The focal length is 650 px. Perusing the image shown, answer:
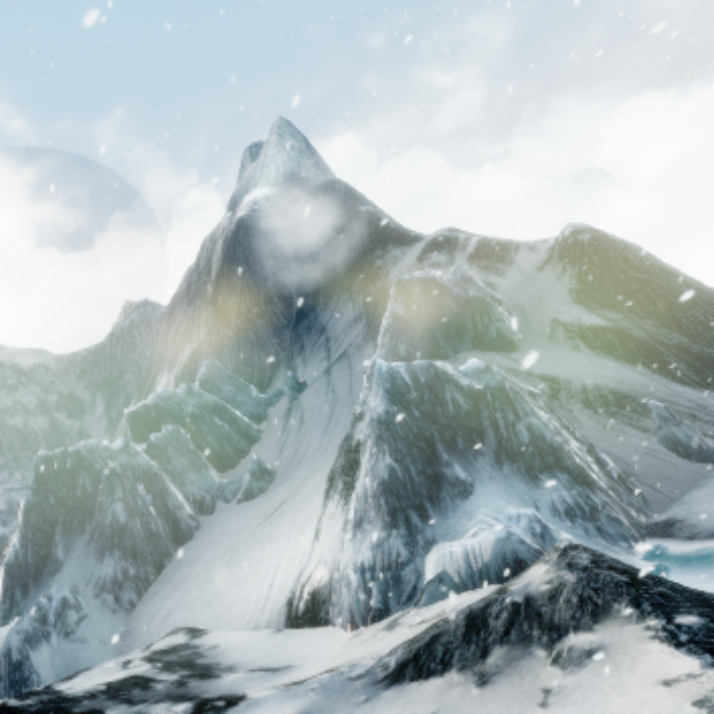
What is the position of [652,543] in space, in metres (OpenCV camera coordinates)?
(6.13, 3.88, 14.47)

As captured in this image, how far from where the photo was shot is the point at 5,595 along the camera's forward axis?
2141cm

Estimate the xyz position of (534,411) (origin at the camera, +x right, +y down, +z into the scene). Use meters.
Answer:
(4.61, 1.40, 17.66)

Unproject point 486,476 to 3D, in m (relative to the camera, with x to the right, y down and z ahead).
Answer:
(3.10, 2.90, 16.45)

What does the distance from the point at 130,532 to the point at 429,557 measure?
13.0m

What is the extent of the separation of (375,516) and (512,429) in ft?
14.0

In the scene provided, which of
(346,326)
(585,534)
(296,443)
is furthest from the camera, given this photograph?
(346,326)

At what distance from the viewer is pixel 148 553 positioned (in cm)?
2199

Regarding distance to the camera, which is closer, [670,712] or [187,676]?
[670,712]

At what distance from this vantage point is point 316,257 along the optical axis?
1728 inches

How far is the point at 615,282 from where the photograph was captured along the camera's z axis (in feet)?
91.1

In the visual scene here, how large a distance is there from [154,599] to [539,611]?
48.5 ft

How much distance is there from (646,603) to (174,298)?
45437 mm

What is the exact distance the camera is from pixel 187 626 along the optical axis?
59.0ft

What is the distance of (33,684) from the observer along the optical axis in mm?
17251

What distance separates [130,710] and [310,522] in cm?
946

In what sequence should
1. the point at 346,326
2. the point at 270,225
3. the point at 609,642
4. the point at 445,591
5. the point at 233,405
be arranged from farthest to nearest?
the point at 270,225 → the point at 346,326 → the point at 233,405 → the point at 445,591 → the point at 609,642

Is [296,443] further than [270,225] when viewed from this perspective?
No

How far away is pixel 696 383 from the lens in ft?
75.2

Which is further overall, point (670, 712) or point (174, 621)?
point (174, 621)

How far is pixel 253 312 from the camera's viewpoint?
134 feet

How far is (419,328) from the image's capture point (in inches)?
1027

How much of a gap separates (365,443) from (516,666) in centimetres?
1080
